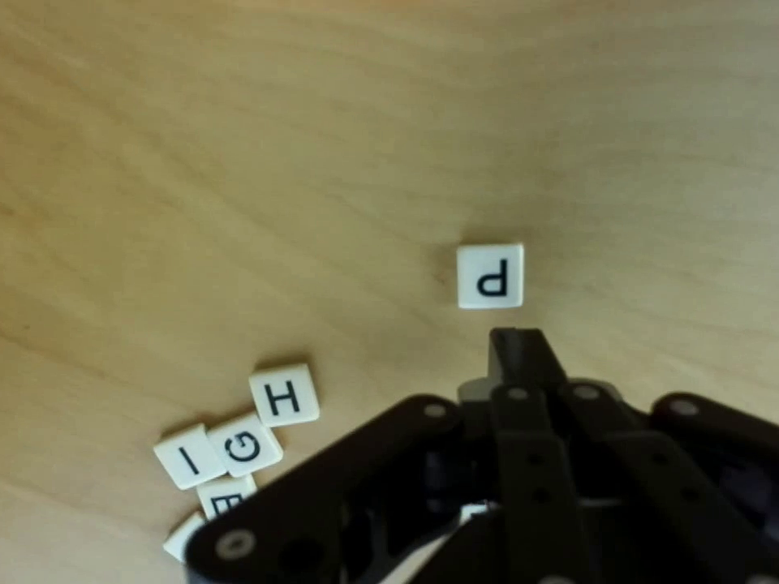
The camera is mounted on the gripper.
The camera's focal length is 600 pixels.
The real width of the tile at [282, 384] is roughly 20 mm.
